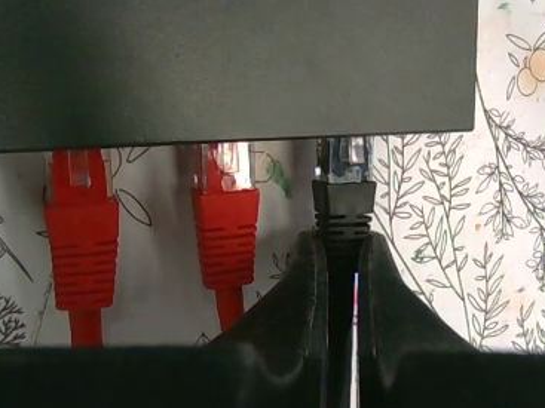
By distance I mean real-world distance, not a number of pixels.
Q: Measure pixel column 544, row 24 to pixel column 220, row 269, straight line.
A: around 0.120 meters
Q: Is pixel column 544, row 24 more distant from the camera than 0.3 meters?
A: no
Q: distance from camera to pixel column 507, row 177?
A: around 0.171 meters
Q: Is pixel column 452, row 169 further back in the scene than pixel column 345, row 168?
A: yes
